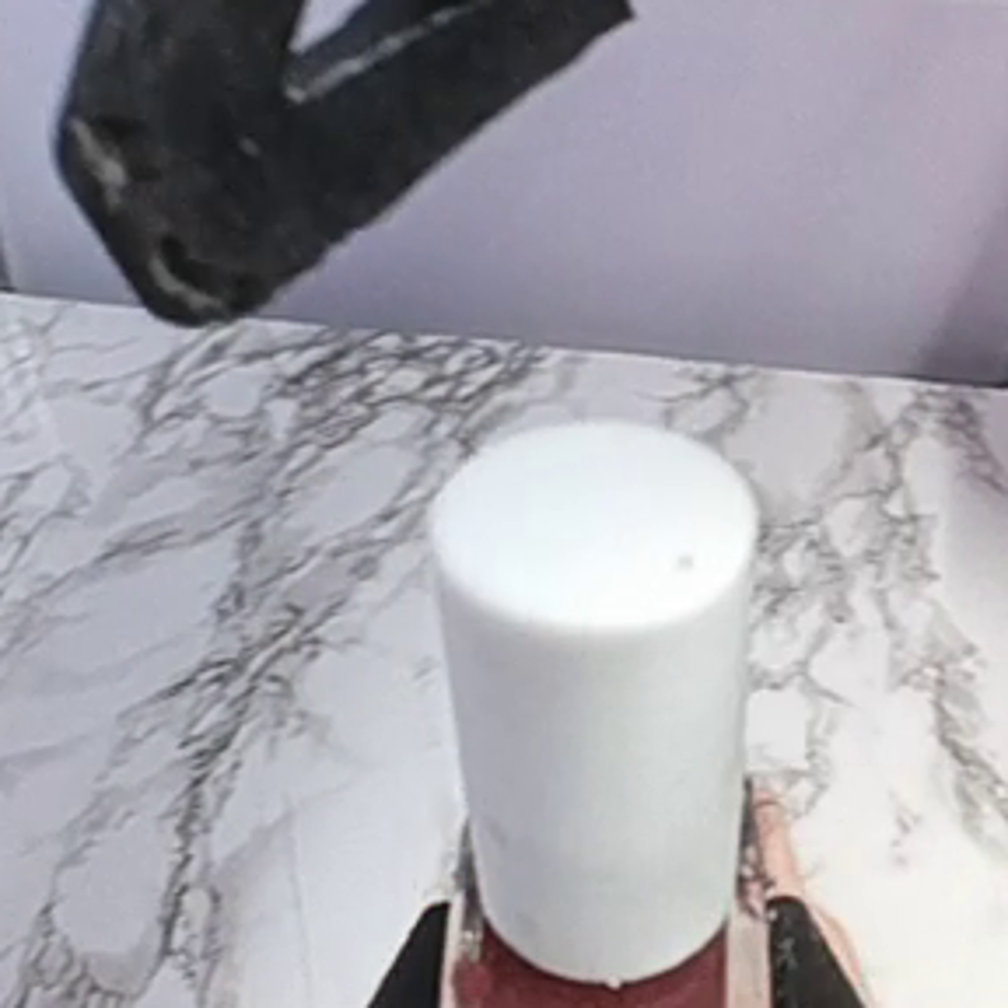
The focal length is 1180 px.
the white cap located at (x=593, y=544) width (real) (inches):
0.6
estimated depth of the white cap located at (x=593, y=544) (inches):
2.1
